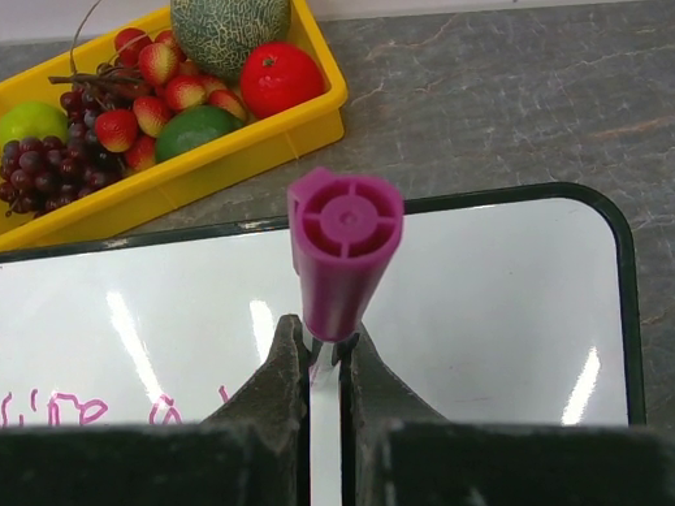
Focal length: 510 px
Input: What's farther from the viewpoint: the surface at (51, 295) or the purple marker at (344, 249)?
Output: the surface at (51, 295)
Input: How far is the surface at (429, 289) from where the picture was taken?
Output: around 19.5cm
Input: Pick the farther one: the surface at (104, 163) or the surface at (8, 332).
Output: the surface at (104, 163)
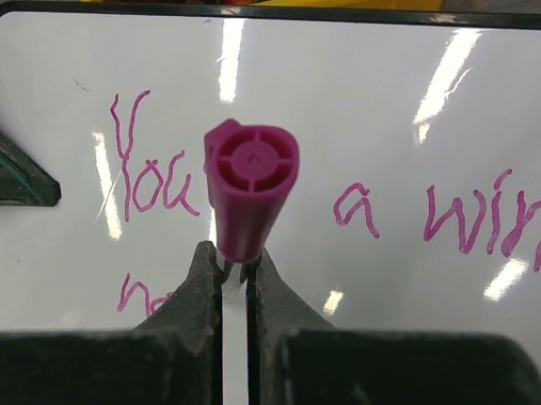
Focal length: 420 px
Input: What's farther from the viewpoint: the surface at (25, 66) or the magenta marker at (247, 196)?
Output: the surface at (25, 66)
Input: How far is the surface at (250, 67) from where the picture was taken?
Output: around 19.6cm
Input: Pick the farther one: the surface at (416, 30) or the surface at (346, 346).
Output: the surface at (416, 30)
